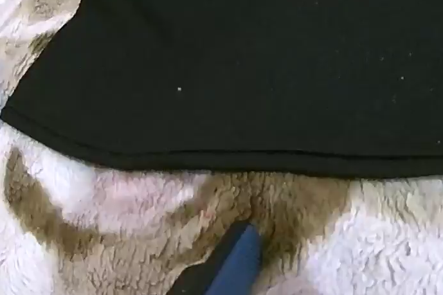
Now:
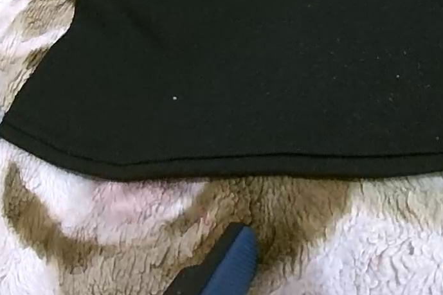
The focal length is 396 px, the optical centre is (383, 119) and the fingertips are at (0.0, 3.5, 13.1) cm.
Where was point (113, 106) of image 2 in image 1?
[118, 94]
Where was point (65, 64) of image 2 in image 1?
[70, 51]
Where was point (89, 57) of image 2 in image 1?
[95, 45]
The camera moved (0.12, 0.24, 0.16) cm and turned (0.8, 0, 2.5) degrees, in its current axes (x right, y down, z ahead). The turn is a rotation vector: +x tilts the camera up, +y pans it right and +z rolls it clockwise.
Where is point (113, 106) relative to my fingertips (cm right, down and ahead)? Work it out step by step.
In image 1: (118, 94)
Lens distortion: too large to triangulate
Estimated depth ≈ 14.7 cm
Right of the camera ≈ -12.1 cm
Down from the camera ≈ -0.6 cm
From the fingertips = (right, down, depth) − fingertips = (-12.1, -0.6, 14.7) − (0.0, 3.5, 13.1) = (-12.1, -4.1, 1.6) cm
Between the fingers? no
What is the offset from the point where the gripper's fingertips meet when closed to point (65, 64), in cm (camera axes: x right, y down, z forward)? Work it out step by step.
In image 1: (70, 51)
Lens distortion: too large to triangulate
Estimated depth ≈ 15.6 cm
Right of the camera ≈ -16.6 cm
Down from the camera ≈ -2.9 cm
From the fingertips = (right, down, depth) − fingertips = (-16.6, -2.9, 15.6) − (0.0, 3.5, 13.1) = (-16.6, -6.4, 2.5) cm
Between the fingers? no
